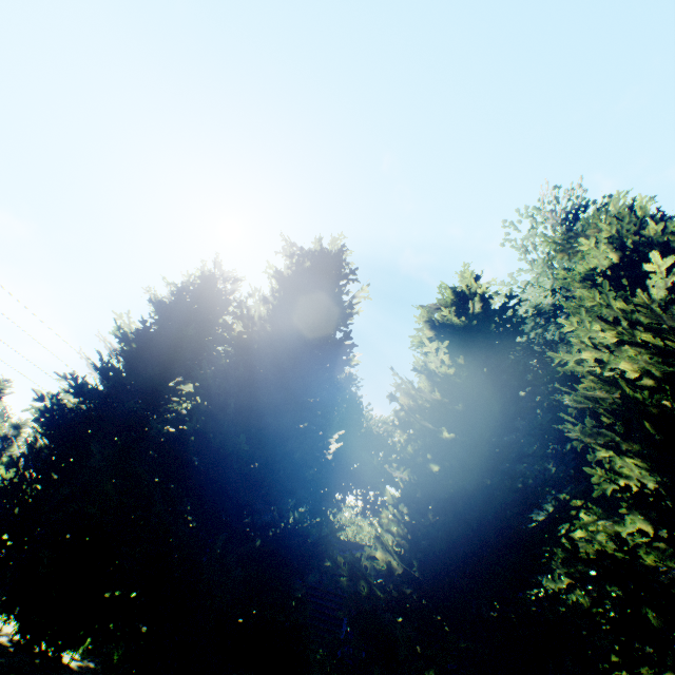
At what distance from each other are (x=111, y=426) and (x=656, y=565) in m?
12.3

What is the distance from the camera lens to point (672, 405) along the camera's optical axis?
6.82 meters

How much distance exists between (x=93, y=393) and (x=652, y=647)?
12.9 meters

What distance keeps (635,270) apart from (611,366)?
4207 millimetres

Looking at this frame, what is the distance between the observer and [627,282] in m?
9.54

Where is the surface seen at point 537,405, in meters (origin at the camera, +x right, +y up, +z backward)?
(5.18, -1.76, -8.74)

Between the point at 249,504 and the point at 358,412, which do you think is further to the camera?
the point at 358,412

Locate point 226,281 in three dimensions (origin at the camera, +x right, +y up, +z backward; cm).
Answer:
(-454, 230, -1378)

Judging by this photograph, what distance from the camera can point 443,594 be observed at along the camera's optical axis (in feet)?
19.6

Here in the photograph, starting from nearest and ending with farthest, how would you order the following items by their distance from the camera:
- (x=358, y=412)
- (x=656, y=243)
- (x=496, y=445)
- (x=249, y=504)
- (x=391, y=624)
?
(x=391, y=624) < (x=249, y=504) < (x=496, y=445) < (x=656, y=243) < (x=358, y=412)

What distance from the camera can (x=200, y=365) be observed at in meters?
11.6

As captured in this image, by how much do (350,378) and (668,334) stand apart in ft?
88.9

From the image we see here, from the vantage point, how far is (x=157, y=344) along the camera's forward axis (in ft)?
33.0

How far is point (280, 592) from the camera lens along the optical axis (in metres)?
6.20

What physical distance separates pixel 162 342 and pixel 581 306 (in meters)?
12.8

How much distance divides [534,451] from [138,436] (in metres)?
9.75

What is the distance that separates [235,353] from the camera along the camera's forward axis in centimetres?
875

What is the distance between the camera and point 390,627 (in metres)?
5.33

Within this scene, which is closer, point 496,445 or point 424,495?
point 424,495

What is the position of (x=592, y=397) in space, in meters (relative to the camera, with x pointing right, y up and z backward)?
(6.74, -1.58, -8.93)

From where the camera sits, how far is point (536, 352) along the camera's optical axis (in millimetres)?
17750

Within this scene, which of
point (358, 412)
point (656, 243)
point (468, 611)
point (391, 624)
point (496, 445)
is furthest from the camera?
point (358, 412)

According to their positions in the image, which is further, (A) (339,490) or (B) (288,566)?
(A) (339,490)
